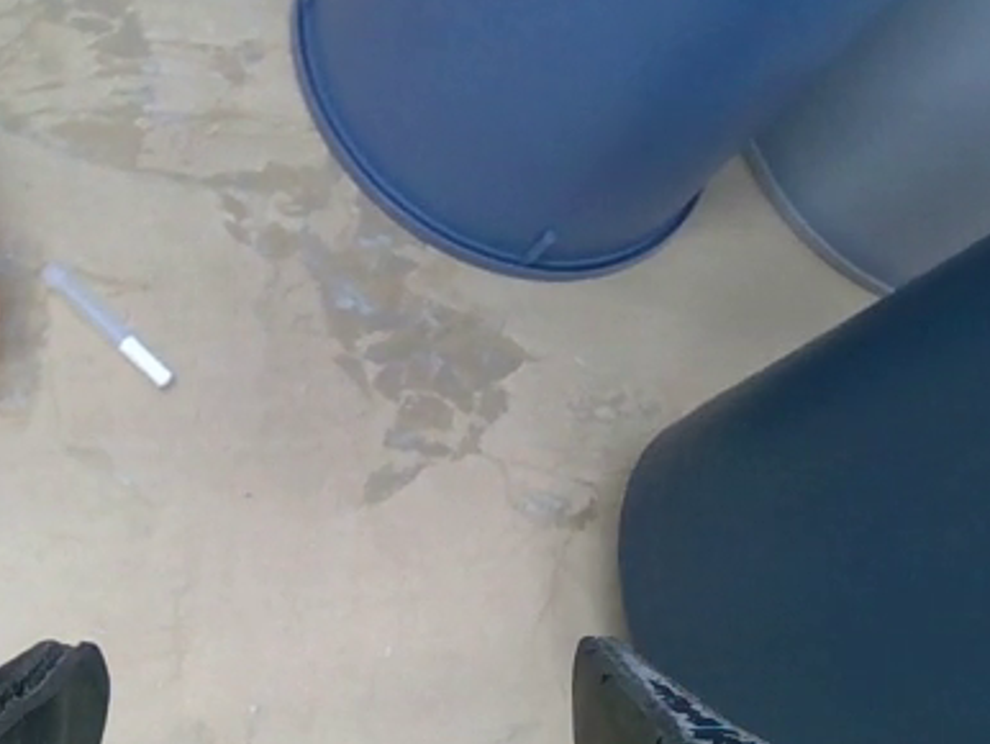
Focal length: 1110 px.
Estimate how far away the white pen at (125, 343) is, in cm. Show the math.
Actual size ≈ 7.4 cm
Endpoints: (45, 267), (170, 385)
Apparent size = √((170 - 45)² + (385 - 267)²) = 172 px
Distance = focal length × actual size / apparent size = 1110 × 7.4 / 172 = 47.8 cm
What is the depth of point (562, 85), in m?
0.444
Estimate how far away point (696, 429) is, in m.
0.486
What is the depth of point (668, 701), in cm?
11.5
